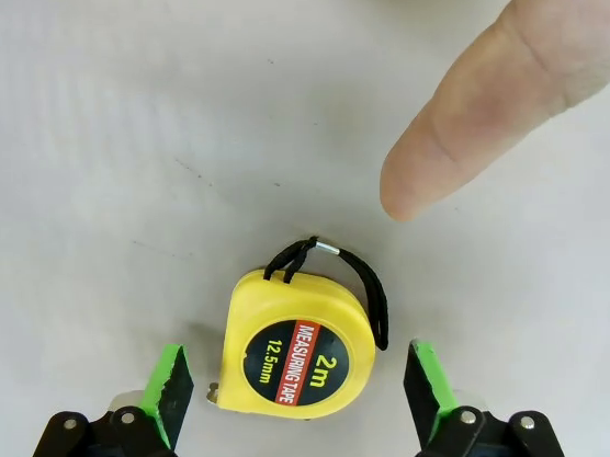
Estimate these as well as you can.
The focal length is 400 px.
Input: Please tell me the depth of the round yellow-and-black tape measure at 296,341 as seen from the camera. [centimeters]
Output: Roughly 13.8 centimeters.
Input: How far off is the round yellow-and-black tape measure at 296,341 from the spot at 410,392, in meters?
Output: 0.045 meters or so.
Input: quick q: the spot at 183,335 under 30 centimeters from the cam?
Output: yes
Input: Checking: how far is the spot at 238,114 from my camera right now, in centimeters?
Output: The camera is 13.9 centimeters from the spot at 238,114.
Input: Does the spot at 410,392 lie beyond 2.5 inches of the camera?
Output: yes
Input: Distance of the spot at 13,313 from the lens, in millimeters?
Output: Around 156 millimeters.
